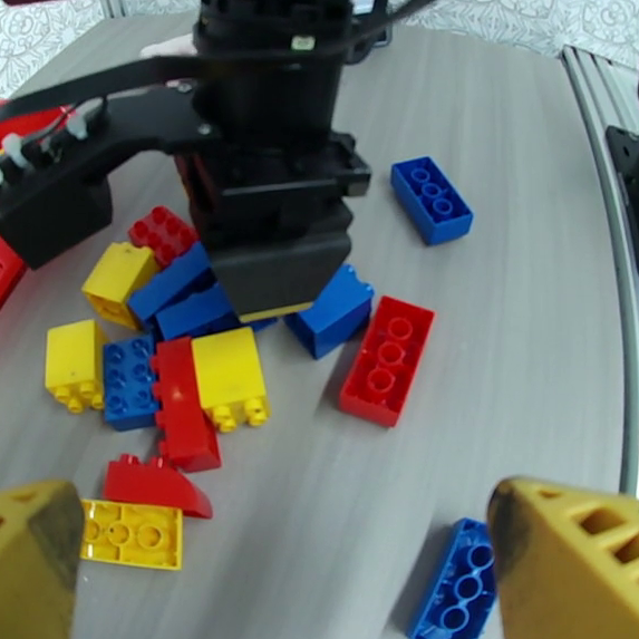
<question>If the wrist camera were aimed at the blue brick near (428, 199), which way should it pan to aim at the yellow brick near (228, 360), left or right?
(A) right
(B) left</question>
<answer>B</answer>
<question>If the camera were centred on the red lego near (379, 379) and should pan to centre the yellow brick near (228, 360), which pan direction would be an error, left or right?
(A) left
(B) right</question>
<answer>B</answer>
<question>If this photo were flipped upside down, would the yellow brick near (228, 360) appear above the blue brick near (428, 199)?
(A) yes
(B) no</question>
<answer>A</answer>
